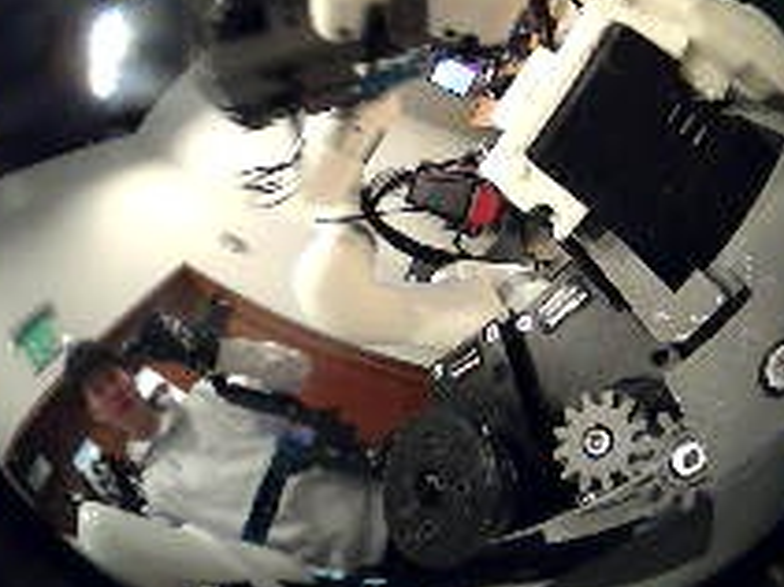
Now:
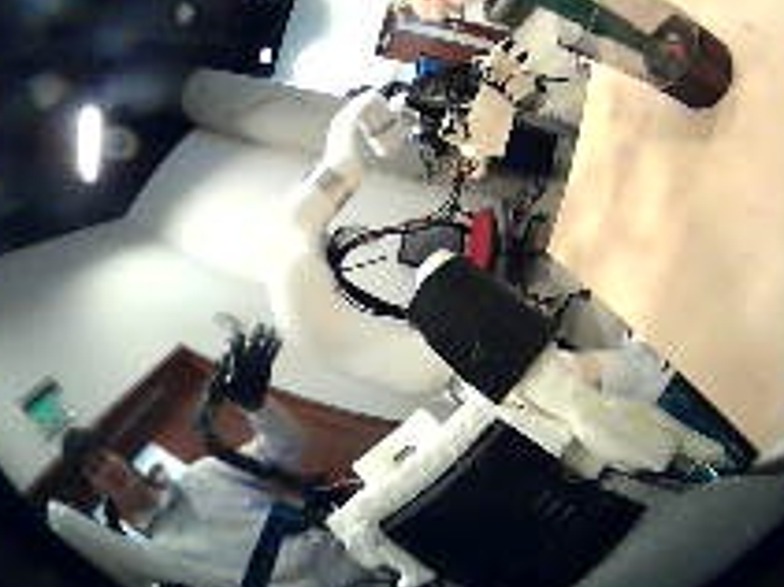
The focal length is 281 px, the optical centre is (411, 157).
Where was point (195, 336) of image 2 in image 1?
[199, 255]
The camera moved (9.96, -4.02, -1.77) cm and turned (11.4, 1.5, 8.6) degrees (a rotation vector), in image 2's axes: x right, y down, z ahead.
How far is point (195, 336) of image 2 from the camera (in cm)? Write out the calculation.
In image 1: (199, 255)
Lens distortion: too large to triangulate
Depth by eye ≈ 116.4 cm
